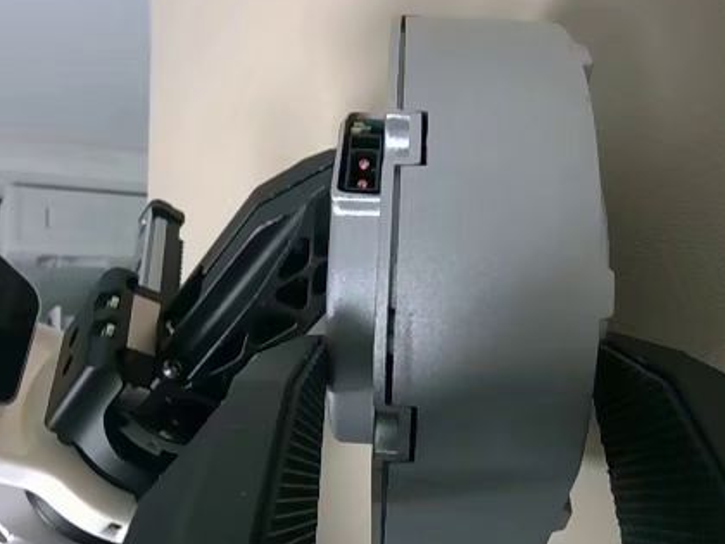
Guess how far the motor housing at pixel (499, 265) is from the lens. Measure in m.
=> Around 0.083 m.
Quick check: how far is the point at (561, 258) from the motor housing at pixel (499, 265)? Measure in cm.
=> Roughly 0.8 cm.
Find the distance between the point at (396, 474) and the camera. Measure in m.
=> Roughly 0.091 m from the viewpoint.
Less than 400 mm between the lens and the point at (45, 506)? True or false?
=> true
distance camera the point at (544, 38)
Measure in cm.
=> Around 10.2 cm.
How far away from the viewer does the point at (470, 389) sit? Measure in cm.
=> That's 8.4 cm.
